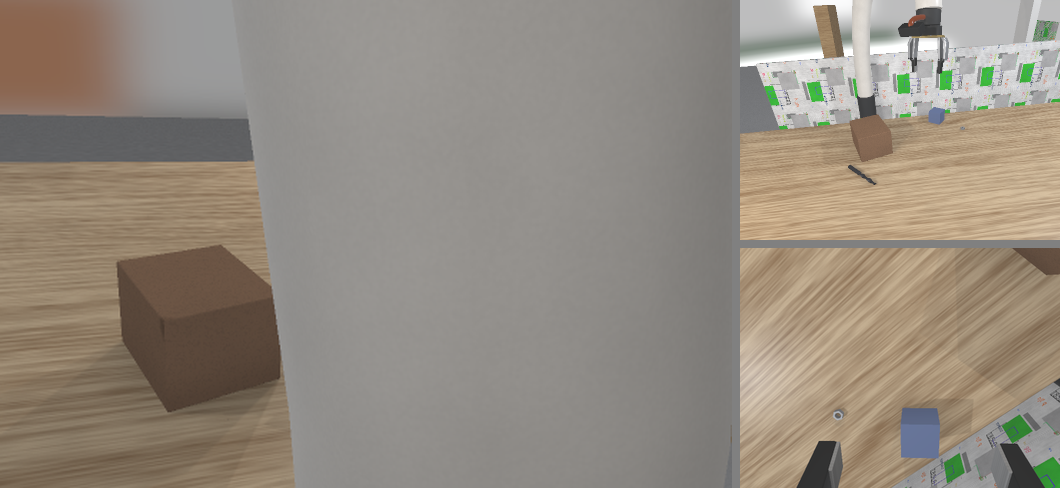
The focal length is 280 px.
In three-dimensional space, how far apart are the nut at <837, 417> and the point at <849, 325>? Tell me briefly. 12.5 centimeters
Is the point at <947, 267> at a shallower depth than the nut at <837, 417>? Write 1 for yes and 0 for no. 1
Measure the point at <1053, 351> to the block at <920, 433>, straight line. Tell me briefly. My estimate is 19.0 centimeters.
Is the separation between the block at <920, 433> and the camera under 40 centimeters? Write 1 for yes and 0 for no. 1
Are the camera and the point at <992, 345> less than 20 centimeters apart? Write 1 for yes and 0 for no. 0
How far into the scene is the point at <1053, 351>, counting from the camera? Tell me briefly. The point at <1053, 351> sits about 34.4 centimeters away.
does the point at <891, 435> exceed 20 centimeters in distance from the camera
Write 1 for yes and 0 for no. 1
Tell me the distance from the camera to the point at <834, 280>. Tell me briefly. 33.5 centimeters.
